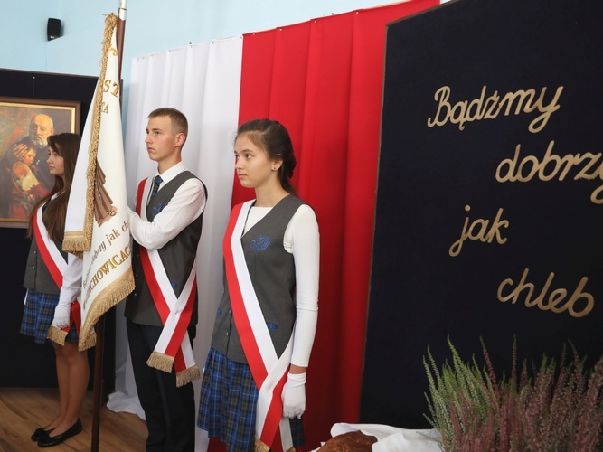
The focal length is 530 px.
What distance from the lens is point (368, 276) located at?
6.45ft

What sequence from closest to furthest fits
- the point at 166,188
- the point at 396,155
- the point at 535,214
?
the point at 535,214 < the point at 396,155 < the point at 166,188

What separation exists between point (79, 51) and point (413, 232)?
11.3 feet

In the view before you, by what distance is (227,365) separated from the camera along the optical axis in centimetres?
169

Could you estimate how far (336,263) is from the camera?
6.79ft

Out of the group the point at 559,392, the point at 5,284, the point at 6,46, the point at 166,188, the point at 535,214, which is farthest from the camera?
the point at 6,46

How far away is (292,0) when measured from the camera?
2322mm

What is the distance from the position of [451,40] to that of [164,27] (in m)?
2.19

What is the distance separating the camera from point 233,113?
2.50 meters

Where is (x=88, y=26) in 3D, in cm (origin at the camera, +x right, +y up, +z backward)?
(-158, 147, -386)

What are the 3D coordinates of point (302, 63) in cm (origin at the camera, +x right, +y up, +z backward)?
(0, 67, -218)

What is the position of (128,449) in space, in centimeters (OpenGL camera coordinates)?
(-82, -107, -249)

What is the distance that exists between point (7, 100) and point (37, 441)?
1802mm

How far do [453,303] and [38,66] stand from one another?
169 inches

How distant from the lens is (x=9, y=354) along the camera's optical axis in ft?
9.89

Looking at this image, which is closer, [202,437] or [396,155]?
[396,155]

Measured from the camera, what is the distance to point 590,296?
3.40 ft

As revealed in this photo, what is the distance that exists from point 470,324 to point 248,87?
1.59 metres

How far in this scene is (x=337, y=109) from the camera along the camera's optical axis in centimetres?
205

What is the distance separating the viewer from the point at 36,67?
14.3 feet

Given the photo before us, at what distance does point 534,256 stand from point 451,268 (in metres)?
0.22

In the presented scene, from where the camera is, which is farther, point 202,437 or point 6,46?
point 6,46

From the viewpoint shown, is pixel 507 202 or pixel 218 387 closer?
pixel 507 202
